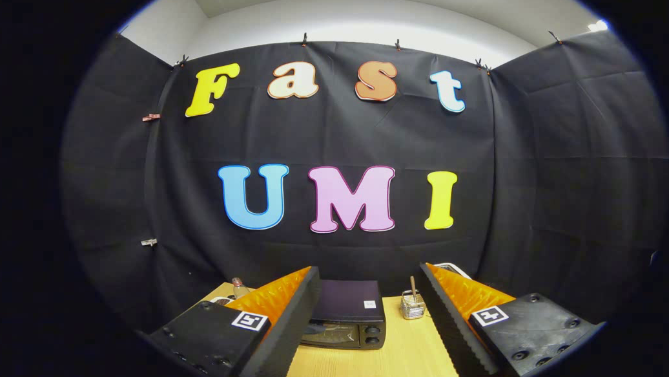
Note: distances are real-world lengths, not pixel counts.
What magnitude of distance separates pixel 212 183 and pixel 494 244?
4.757 ft

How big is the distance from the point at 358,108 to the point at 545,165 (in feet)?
3.061

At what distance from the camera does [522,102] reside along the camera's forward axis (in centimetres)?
62.4

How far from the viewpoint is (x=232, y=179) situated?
85.6 centimetres

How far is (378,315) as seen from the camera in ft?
1.422

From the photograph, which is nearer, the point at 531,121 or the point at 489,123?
the point at 531,121

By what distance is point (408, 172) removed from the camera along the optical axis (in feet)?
2.764

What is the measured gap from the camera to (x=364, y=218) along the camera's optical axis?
85.3 centimetres

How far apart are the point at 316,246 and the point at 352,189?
12.64 inches

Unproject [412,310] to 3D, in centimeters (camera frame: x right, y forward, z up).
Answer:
(25.9, 60.3, -53.0)

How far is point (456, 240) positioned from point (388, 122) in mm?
720

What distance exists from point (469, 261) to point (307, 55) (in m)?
1.482

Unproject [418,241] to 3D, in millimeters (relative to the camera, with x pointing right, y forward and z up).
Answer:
(369, 855, -281)

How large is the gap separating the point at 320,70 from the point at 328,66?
0.047 m

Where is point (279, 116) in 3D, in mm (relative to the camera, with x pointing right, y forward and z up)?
(-254, 842, 355)

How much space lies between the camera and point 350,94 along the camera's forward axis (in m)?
0.830

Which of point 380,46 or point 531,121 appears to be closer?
point 531,121

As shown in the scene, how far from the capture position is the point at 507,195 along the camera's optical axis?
77.0 cm

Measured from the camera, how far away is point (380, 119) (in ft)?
2.741

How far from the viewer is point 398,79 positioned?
81.8 cm
